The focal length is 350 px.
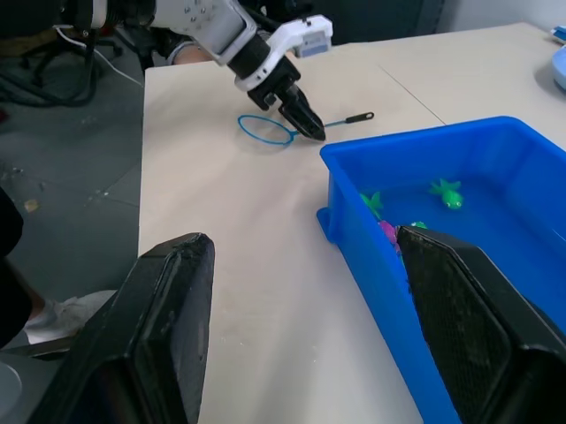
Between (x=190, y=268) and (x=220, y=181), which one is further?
(x=220, y=181)

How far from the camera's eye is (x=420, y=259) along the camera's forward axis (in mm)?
86

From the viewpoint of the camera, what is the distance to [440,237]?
8.0 cm

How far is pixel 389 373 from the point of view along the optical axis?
24.9 cm

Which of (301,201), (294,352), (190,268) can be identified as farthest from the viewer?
(301,201)

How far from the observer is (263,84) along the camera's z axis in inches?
15.53

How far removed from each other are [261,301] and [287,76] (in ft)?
0.83

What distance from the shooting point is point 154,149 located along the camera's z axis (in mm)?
432

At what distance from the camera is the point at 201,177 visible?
1.296ft

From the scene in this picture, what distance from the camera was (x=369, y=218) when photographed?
0.24 metres

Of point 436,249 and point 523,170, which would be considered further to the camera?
point 523,170

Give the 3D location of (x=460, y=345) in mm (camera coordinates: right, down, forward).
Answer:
(35, 27, 67)

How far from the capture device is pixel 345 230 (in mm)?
294

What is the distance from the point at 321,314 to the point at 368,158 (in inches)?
5.64

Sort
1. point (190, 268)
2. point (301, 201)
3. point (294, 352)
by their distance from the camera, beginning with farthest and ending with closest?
point (301, 201) → point (294, 352) → point (190, 268)

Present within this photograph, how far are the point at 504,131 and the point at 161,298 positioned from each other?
364mm

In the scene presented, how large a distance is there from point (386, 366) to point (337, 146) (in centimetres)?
17.8

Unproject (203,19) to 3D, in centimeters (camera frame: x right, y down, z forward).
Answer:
(-7.8, -18.6, 33.6)

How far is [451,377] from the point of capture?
0.07m

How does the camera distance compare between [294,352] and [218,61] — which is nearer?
[294,352]

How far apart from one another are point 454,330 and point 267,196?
0.31 m

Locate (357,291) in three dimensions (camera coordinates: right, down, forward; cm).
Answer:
(6.3, 7.0, 29.4)

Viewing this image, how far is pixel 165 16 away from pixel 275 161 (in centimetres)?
18.6
